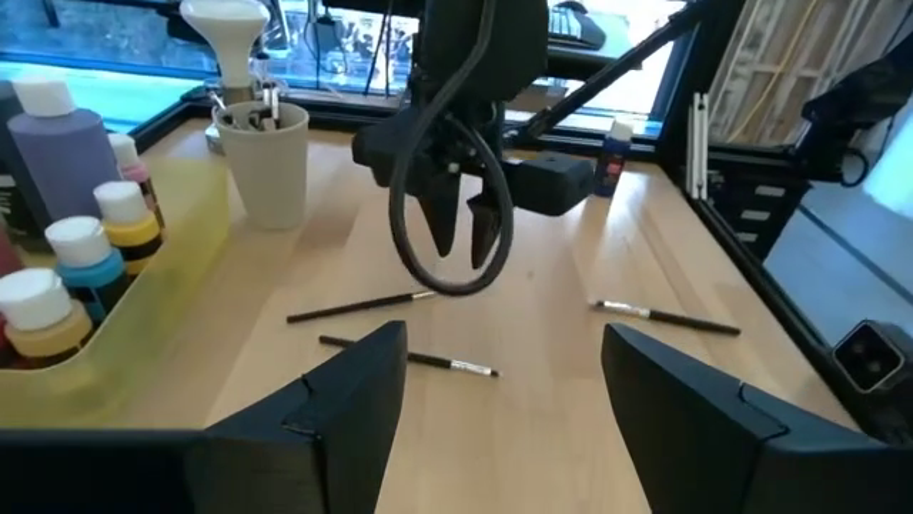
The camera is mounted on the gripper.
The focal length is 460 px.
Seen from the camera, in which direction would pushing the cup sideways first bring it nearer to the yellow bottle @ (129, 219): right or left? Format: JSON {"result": "left"}
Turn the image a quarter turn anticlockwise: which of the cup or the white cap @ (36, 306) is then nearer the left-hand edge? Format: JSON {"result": "the cup"}
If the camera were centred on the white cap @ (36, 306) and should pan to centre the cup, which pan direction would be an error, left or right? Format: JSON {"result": "left"}
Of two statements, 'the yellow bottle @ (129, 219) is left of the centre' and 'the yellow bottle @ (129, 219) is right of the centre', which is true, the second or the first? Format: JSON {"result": "the first"}
